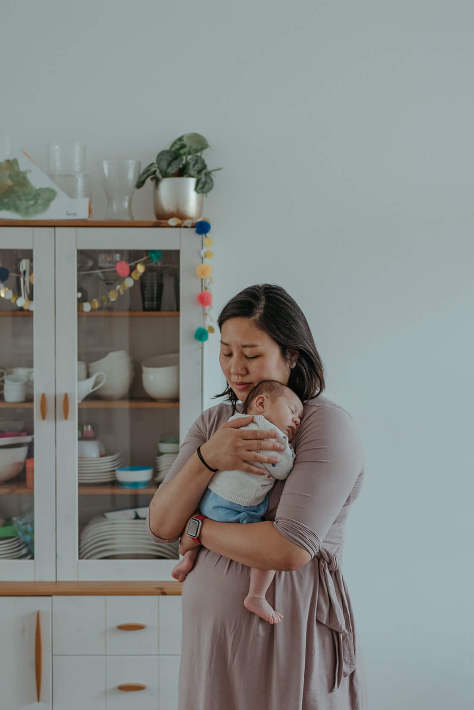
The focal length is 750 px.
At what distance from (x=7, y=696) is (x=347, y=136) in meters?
2.06

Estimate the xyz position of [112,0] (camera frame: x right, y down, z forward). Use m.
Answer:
(-0.41, -1.17, 2.52)

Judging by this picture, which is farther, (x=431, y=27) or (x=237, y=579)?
(x=431, y=27)

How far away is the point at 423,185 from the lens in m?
2.52

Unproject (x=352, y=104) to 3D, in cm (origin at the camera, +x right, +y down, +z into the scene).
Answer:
(38, -83, 253)

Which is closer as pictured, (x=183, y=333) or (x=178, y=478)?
(x=178, y=478)

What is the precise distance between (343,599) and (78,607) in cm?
107

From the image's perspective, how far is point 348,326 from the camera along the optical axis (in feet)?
8.26

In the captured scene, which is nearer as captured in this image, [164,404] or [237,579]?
[237,579]

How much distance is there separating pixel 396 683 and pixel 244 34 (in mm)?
2237

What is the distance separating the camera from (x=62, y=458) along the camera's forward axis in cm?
224

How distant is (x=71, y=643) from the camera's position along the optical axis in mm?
2185

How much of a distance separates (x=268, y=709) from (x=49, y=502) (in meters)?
1.12

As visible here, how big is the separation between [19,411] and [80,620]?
2.13 feet

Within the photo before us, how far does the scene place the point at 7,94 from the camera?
8.26ft

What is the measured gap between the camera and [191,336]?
2247 mm

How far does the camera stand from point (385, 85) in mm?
2528

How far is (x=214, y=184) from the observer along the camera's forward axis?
8.28ft

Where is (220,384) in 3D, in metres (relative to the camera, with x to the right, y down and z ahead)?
(-0.05, 0.10, 2.51)

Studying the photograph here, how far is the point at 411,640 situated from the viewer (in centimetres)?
251

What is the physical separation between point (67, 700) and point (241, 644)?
1105 millimetres
